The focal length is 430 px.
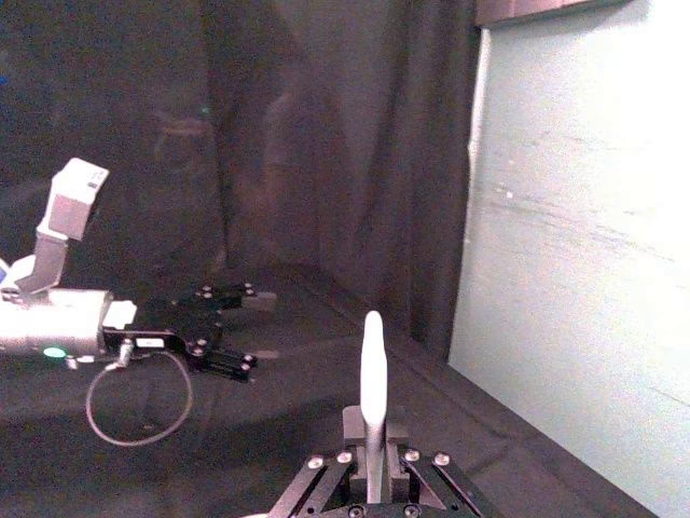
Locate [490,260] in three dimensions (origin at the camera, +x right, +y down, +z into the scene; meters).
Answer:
(0.302, 0.001, 0.878)

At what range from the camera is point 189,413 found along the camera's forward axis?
1.457 ft

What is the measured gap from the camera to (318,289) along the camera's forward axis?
2.627 ft

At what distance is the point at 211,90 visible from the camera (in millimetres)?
754

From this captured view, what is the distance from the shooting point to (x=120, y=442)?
37.6 centimetres

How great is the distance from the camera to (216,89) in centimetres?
75.6

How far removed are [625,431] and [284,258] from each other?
0.696 metres

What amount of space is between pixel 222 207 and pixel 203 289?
1.453 ft

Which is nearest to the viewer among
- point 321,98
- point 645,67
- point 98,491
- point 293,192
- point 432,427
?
point 98,491

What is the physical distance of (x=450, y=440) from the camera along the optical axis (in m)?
0.425

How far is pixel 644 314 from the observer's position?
0.631m

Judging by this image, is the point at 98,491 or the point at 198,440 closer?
the point at 98,491

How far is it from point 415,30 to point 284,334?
0.614 meters

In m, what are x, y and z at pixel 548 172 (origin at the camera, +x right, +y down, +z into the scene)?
(0.358, -0.155, 0.741)

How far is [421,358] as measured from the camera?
574mm

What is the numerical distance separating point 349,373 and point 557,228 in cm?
46.4

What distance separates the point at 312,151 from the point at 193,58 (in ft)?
0.877

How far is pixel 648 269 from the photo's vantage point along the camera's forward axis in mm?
619

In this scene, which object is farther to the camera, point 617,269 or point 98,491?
point 617,269

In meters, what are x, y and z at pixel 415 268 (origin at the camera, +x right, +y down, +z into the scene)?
(0.158, 0.017, 0.940)

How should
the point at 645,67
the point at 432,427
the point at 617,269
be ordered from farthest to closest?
the point at 617,269
the point at 645,67
the point at 432,427

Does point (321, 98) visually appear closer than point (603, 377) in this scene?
No

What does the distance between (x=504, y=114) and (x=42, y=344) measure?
0.797m
